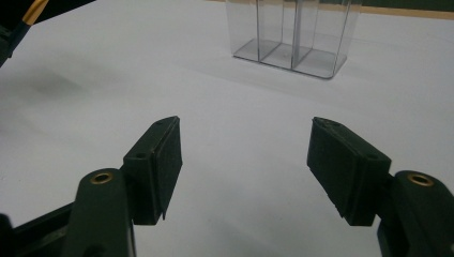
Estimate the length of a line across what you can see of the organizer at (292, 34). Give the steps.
True size ≈ 12.9 cm
Edges: (230, 39), (350, 39)
Apparent size = 350 − 230 = 120 px
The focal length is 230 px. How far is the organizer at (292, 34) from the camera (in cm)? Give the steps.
Depth = focal length × true size / apparent size = 230 × 12.9 / 120 = 24.7 cm
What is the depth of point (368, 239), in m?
0.13
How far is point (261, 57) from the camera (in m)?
0.27
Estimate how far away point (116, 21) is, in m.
0.45
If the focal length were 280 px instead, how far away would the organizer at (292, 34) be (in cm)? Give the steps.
Depth = focal length × true size / apparent size = 280 × 12.9 / 120 = 30.1 cm
